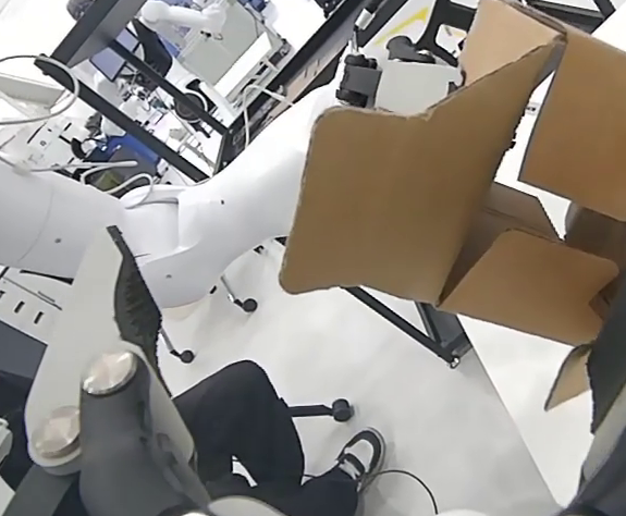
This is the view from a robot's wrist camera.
The additional distance from the camera to the point at 149,228, beyond the point at 133,327, is 15.3 in.
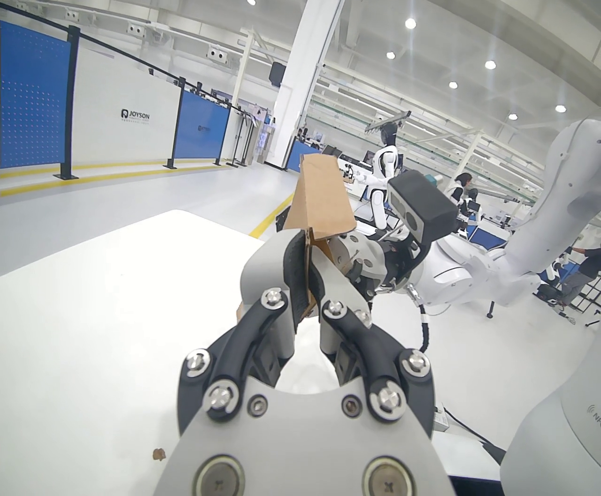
The additional distance from the camera to the small brown scrap at pixel 158,453, beyond the thin cardboard panel at pixel 320,201, is 3.4 in.
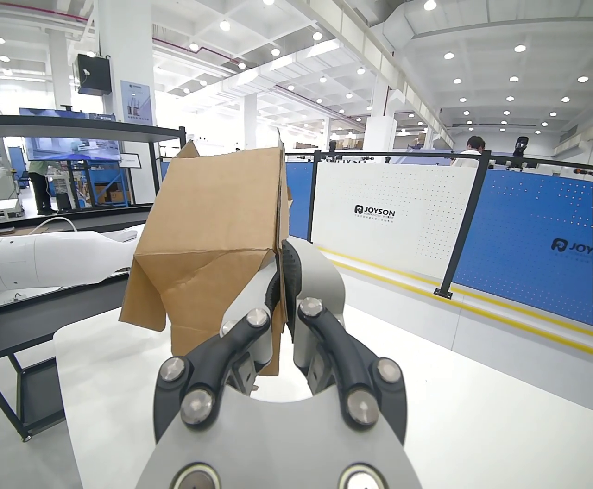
The additional distance from the camera to the point at 463,270, beyond the carton at pixel 212,207, is 57.0 in.
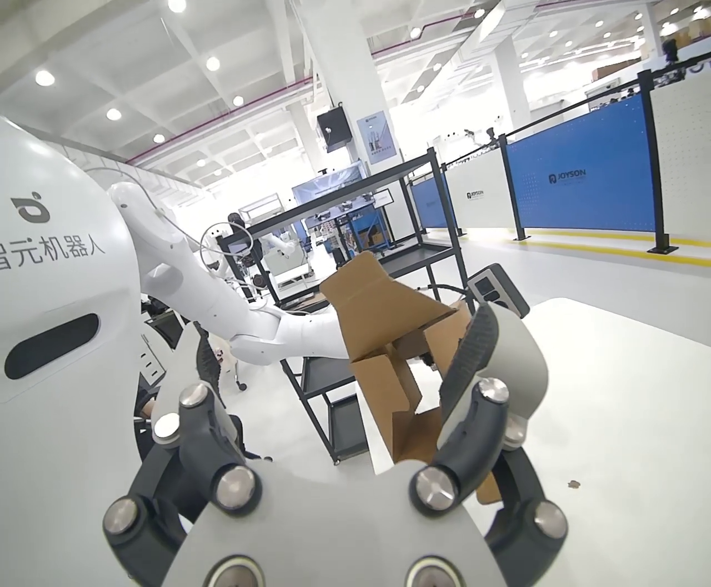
The additional distance from the camera to the carton at pixel 384,317, beyond the point at 500,358, is 3.4 in.
